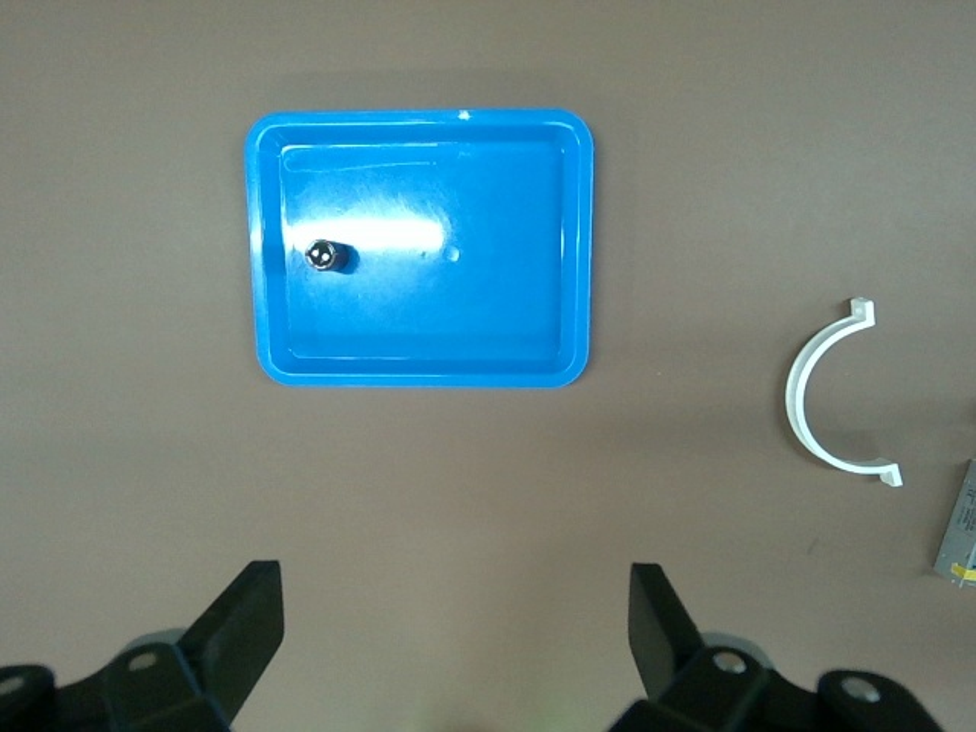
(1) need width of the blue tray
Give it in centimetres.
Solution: approximately 33.2 cm
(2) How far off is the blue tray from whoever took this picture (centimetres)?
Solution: approximately 59.1 cm
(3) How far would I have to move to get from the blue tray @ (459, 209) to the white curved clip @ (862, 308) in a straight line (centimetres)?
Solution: approximately 40.8 cm
